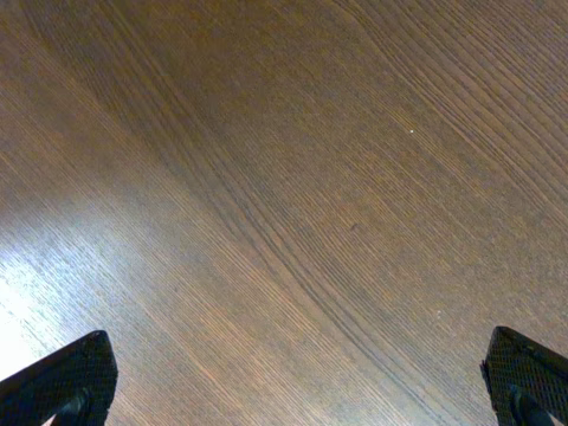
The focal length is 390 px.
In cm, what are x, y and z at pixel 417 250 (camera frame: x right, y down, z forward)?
(9.8, 2.7, 27.7)

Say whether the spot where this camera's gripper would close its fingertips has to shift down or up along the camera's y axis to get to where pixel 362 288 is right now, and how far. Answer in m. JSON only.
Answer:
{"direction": "down", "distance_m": 0.023}

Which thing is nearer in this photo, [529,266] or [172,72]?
[529,266]

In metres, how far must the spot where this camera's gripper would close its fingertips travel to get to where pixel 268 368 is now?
0.232

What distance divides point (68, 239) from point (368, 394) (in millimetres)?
279

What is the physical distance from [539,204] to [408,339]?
0.440 feet

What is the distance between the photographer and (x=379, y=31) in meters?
0.271

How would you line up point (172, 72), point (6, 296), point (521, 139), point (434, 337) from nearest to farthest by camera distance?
point (521, 139)
point (434, 337)
point (172, 72)
point (6, 296)

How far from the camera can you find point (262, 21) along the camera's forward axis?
0.943ft

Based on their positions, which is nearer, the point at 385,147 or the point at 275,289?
the point at 385,147

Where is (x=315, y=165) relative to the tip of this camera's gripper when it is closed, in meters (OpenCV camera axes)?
(0.020, -0.070, 0.192)

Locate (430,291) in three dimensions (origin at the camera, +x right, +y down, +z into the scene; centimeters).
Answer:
(10.8, 5.8, 27.7)

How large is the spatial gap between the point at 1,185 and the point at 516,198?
0.417 m

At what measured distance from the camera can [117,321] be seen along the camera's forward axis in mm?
332

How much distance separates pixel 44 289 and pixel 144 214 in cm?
11.9

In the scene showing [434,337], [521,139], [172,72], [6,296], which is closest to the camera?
[521,139]

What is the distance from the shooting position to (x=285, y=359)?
30.4 centimetres

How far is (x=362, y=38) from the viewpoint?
27.4cm

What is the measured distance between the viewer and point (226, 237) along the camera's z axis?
0.306 meters

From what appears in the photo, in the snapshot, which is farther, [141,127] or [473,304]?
[141,127]

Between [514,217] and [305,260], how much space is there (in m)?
0.153

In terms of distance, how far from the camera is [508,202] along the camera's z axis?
262 millimetres

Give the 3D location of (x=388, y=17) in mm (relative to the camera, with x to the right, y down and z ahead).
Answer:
(75, -140, 269)

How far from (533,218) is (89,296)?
35.6 cm

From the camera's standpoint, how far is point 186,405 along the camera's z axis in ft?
1.068

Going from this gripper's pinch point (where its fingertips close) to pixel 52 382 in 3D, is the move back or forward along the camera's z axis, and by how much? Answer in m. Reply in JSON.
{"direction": "back", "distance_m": 0.020}

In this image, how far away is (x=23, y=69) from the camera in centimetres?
33.1
